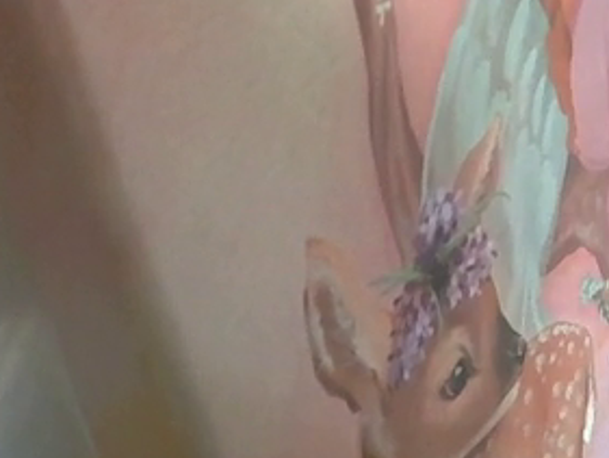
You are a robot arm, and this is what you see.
Operator: What is the distance between the camera and the spot at pixel (x=85, y=367)? In metres, please. Roughly is fine.
Robot: Roughly 0.07 m.
Operator: I need to know: is the spot at pixel (x=202, y=94) nearer the camera than the spot at pixel (x=514, y=116) is?
Robot: Yes.
Operator: I need to know which of the spot at pixel (x=287, y=244) and the spot at pixel (x=506, y=211) is farther from the camera.
Robot: The spot at pixel (x=506, y=211).
Operator: Distance of the spot at pixel (x=506, y=211) relative to the spot at pixel (x=287, y=244)? In metres, please. Roughly is fine.
Robot: Roughly 0.03 m.
Operator: Please tell me the depth of the spot at pixel (x=352, y=265) as seen from the camera. In metres, please. Roughly is fine.
Robot: Roughly 0.07 m.
Operator: what is distance of the spot at pixel (x=512, y=322) to the camera
In metres, please. Roughly is fine.
Robot: Roughly 0.09 m.
